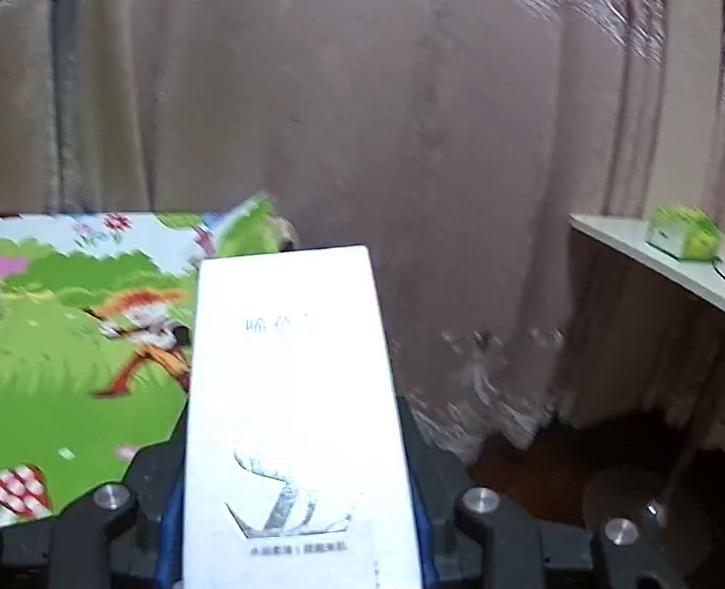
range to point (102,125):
65 cm
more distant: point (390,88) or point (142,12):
Point (390,88)
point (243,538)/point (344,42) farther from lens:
Point (344,42)
